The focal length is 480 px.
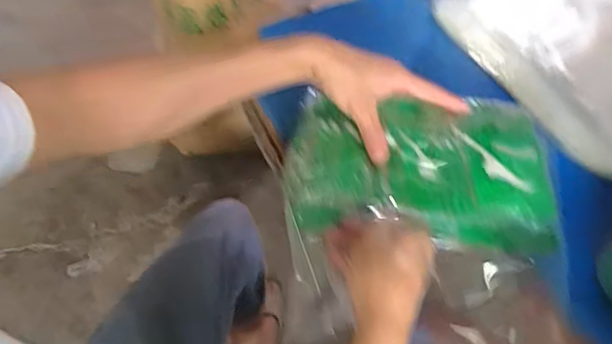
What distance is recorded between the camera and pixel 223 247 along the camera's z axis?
2.334ft

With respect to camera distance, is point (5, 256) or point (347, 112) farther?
point (5, 256)

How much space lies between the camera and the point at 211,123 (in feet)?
4.24

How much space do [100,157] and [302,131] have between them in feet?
3.35

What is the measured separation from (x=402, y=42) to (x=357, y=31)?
0.217ft

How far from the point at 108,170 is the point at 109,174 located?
0.01 meters

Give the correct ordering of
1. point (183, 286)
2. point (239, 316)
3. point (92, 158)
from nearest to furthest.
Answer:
1. point (183, 286)
2. point (239, 316)
3. point (92, 158)

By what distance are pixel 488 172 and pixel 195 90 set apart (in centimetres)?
29.7

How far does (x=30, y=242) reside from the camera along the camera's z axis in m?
1.26

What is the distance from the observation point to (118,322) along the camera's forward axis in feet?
2.13

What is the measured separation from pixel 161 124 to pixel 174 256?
0.949 feet

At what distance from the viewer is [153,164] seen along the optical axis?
137.6cm

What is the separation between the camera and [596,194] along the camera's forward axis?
525 mm

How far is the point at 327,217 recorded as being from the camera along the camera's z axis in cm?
47.0

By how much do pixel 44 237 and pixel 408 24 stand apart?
1.08 m

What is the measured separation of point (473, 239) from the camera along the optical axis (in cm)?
46.9

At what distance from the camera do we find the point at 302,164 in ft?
1.62

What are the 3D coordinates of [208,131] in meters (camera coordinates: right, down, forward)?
(-0.265, -0.111, 1.311)

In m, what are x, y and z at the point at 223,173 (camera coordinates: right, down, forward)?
(-0.231, 0.004, 1.350)

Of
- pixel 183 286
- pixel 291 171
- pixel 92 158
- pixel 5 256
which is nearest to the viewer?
pixel 291 171

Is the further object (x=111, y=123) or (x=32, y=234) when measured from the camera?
(x=32, y=234)

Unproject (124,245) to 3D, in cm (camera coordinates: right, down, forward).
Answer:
(-48.4, 19.8, 129.4)

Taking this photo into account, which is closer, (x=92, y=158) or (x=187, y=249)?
(x=187, y=249)
